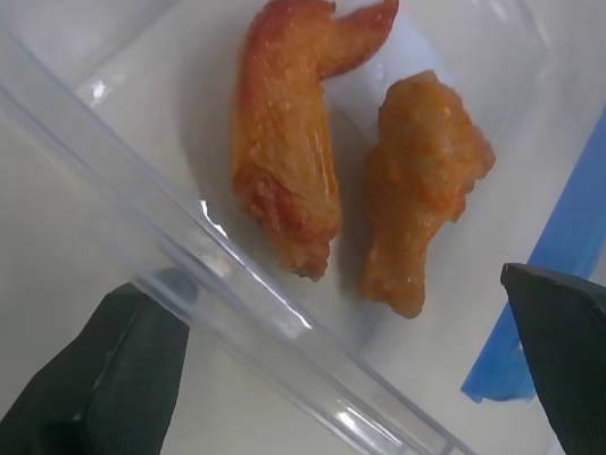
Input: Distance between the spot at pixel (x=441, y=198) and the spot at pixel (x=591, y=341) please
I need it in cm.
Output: Approximately 6.6 cm.
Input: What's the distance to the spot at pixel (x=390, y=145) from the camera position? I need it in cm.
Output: Approximately 13.0 cm.
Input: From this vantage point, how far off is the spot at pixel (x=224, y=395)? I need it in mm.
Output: About 114 mm.
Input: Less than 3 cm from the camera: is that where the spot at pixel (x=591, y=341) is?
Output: no
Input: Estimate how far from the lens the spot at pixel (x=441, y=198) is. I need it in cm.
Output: The depth is 12.8 cm.
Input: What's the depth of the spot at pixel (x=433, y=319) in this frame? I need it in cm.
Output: That's 15.6 cm.
